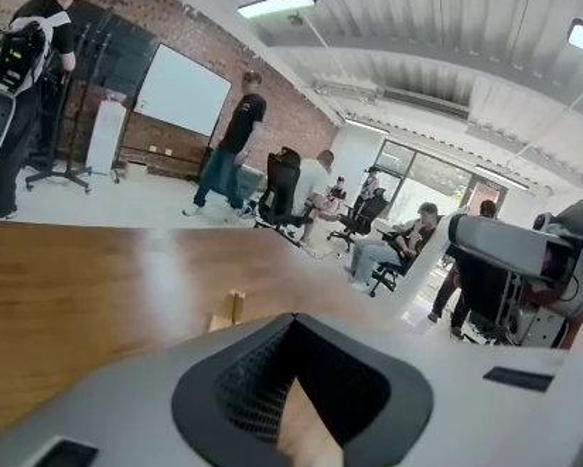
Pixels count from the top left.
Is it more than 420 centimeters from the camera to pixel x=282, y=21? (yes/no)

no

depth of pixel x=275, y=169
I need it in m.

1.947

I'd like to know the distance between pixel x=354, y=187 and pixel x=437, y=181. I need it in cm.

190.6

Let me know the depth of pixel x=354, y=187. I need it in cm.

485.2

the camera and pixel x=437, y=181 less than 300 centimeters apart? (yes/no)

no

